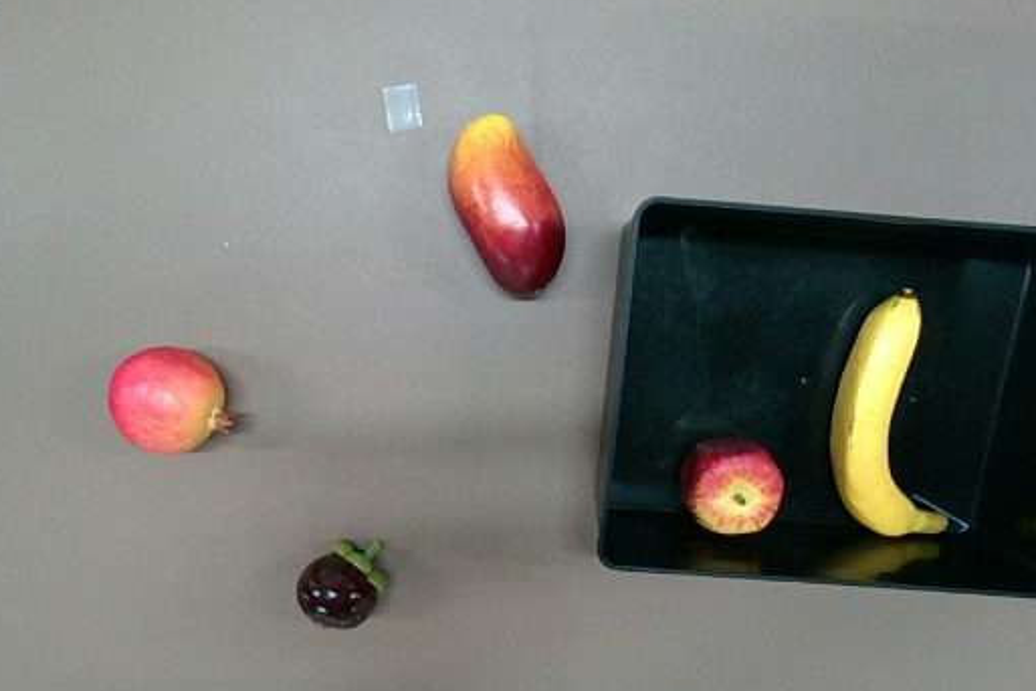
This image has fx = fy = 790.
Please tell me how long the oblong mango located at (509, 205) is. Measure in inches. Somewhere around 4.6 inches.
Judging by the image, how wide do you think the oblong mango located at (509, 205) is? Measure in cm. Roughly 6.2 centimeters.
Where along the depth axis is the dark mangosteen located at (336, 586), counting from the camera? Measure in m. Estimated at 0.586 meters.
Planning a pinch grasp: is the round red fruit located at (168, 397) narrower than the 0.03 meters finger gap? No.
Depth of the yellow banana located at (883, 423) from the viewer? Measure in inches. The yellow banana located at (883, 423) sits about 22.1 inches away.
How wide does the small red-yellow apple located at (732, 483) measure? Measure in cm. Approximately 7.2 centimeters.
